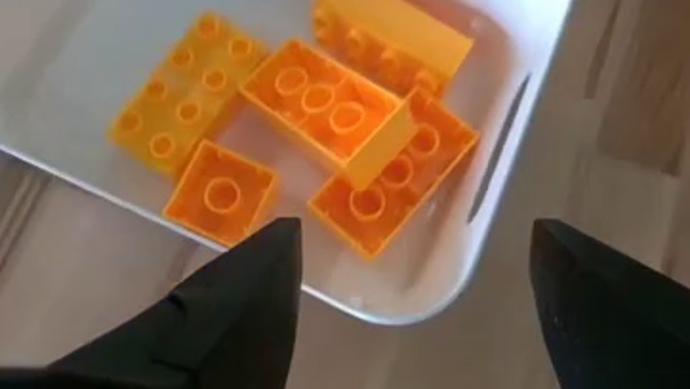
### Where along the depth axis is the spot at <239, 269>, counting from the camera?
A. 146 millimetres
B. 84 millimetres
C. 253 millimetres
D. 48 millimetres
B. 84 millimetres

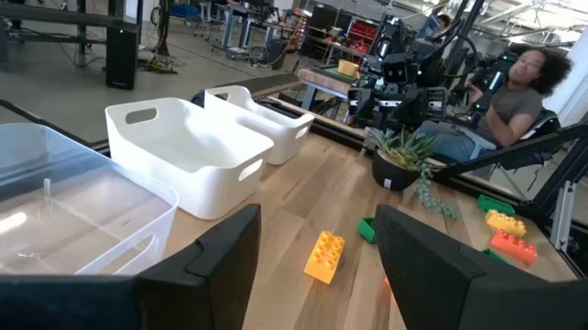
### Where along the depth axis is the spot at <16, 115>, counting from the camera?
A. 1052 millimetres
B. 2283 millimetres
B. 2283 millimetres

